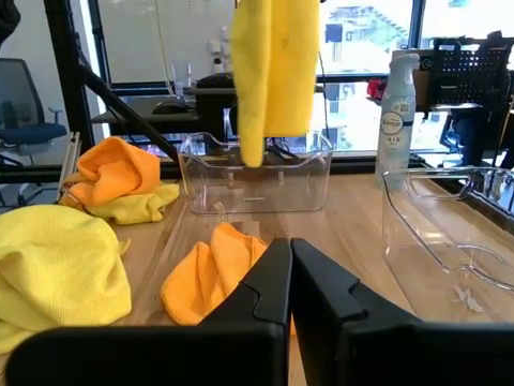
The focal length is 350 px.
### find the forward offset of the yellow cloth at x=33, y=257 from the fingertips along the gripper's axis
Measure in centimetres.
The yellow cloth at x=33, y=257: 20 centimetres.

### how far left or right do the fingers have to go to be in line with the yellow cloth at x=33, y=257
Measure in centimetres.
Around 23 centimetres left.

